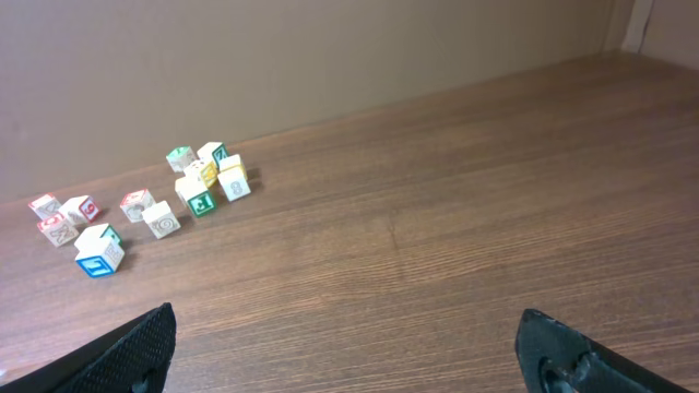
Should the gripper head left in the camera's view if it wants to get sideways closer to the blue-edged cube @ (98, 260)?

yes

If someone looks at a mirrored copy of this photo, which side, left or right, should they search for the blue-edged cube @ (98, 260)?

right

